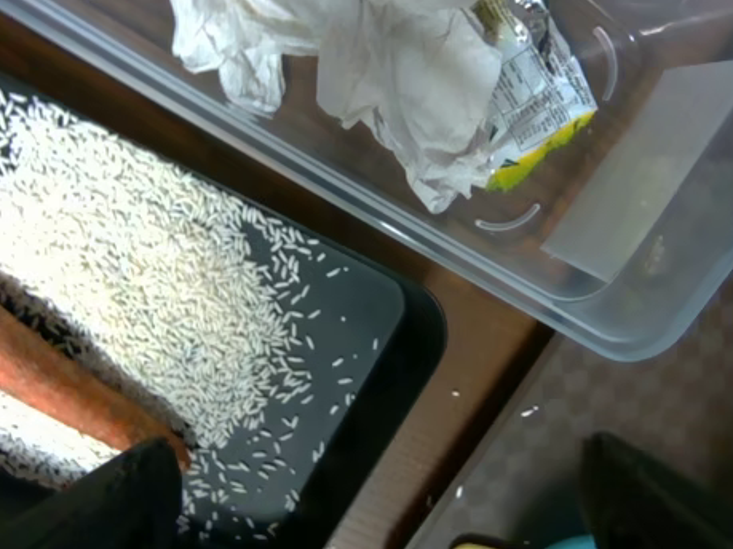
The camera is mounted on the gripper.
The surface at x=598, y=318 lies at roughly 16 cm from the camera.
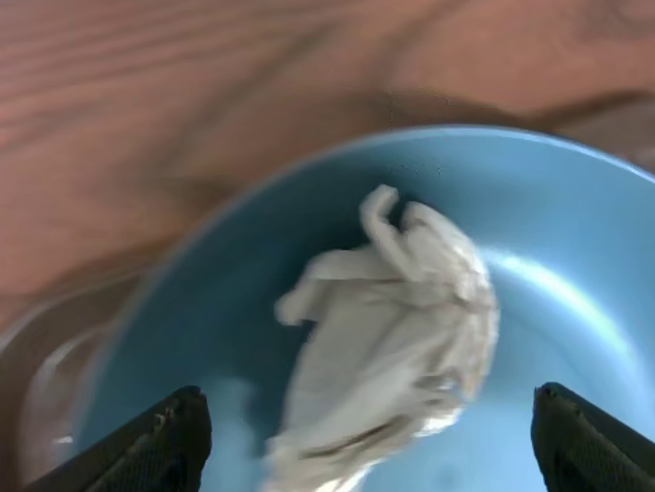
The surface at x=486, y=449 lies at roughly 15 cm from the camera.
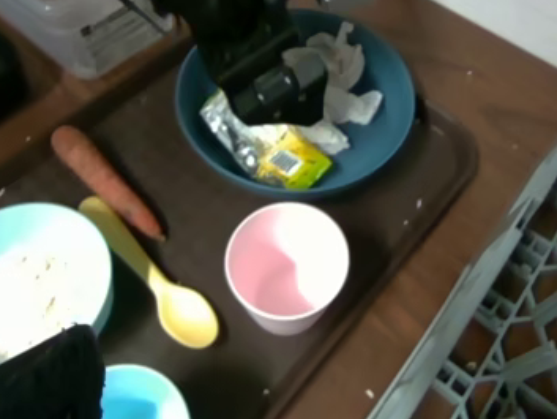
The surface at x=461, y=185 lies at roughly 44 cm from the camera.
